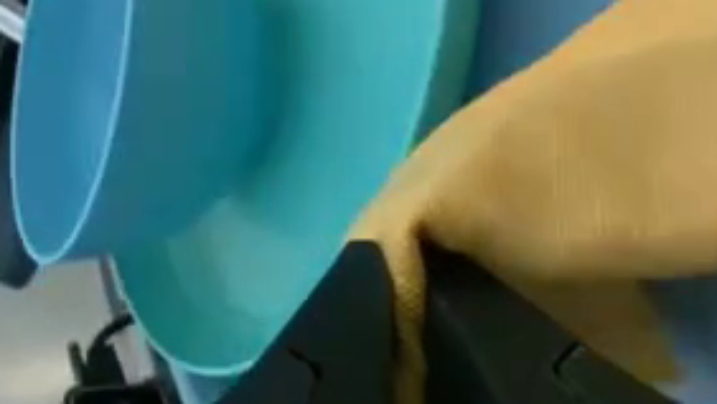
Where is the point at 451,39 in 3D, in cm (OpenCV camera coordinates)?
(2.4, -4.3, 21.8)

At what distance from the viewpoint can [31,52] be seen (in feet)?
1.149

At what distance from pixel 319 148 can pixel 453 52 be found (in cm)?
8.6

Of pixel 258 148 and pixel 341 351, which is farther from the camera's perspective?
pixel 258 148

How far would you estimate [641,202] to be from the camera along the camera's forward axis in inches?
4.42

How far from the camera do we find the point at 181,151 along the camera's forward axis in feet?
0.902

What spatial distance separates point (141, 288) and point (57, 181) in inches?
2.23

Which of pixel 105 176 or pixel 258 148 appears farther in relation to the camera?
pixel 258 148

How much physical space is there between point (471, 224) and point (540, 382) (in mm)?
35

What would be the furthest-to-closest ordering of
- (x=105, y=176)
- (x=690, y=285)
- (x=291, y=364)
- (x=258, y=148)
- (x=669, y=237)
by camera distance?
(x=258, y=148) > (x=105, y=176) > (x=690, y=285) > (x=669, y=237) > (x=291, y=364)

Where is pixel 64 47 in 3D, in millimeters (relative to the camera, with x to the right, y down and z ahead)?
(-129, -68, 349)

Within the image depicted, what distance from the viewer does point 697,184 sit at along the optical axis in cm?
11.6

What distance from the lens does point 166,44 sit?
25.8 centimetres

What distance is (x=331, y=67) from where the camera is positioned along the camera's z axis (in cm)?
29.2

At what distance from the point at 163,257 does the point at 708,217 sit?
259 mm

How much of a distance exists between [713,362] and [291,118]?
0.174m

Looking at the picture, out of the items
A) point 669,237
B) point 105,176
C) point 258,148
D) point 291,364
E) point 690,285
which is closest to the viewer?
point 291,364

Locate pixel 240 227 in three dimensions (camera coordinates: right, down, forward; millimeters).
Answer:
(-47, 10, 326)

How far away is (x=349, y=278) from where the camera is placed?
92 mm

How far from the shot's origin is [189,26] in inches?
10.50

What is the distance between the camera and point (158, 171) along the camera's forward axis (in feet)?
0.891

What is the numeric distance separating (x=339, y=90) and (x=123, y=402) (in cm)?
18.0

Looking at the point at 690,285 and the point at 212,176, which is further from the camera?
the point at 212,176
